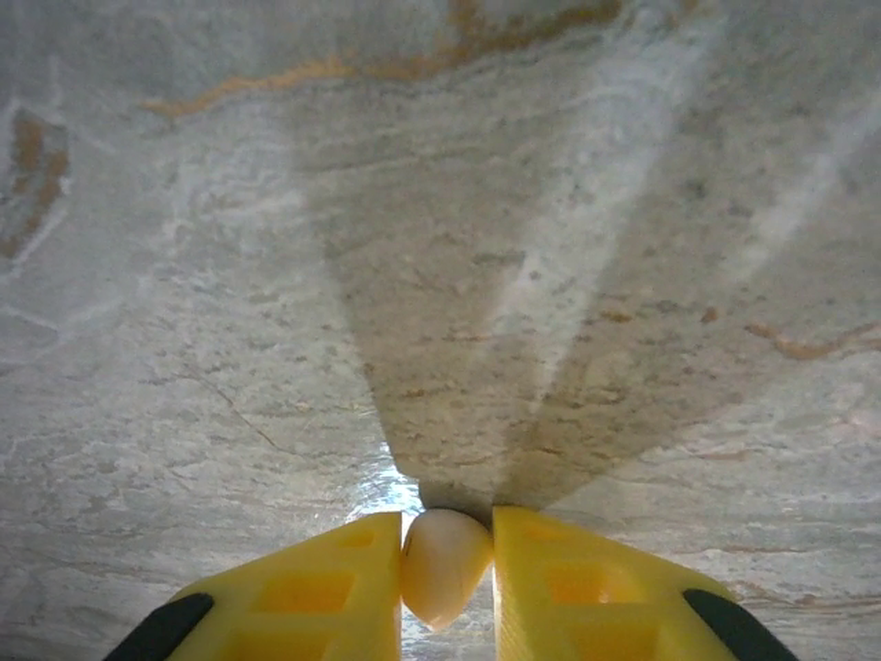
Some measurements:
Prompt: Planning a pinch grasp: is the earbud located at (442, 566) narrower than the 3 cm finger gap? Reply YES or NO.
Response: YES

